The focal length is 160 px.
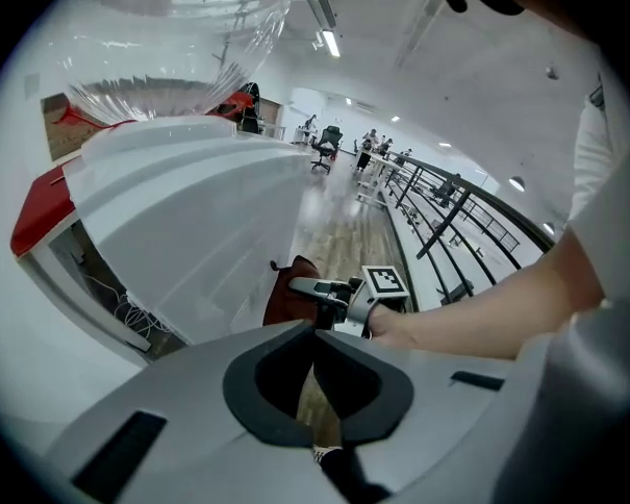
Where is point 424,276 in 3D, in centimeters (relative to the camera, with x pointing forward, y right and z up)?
(132.7, 104.9, -23.2)

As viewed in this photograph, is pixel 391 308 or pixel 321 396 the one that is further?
pixel 321 396

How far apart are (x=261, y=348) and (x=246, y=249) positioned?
0.10 meters

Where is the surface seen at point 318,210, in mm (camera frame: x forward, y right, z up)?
(1902, 39, 509)

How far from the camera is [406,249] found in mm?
1623

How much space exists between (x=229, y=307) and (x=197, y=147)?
151mm

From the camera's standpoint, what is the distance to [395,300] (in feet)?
0.72

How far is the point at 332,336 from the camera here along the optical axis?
0.303 ft

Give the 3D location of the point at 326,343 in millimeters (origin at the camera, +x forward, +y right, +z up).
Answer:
(87, 7, -55)

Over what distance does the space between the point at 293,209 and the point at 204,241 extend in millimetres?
189

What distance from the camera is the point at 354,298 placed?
21.3 cm

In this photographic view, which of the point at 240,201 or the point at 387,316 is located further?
the point at 387,316

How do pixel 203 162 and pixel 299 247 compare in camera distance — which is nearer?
pixel 203 162

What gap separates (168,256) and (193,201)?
32mm

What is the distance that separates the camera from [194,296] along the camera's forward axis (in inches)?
3.59

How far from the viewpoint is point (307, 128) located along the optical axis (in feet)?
13.69

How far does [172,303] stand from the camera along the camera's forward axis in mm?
72

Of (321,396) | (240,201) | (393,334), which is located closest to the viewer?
(240,201)

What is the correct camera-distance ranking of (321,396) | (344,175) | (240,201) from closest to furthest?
1. (240,201)
2. (321,396)
3. (344,175)

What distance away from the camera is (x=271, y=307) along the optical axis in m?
0.26

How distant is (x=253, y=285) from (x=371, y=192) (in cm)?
345.8

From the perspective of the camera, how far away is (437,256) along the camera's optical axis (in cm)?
149.4

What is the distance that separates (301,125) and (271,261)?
5642mm
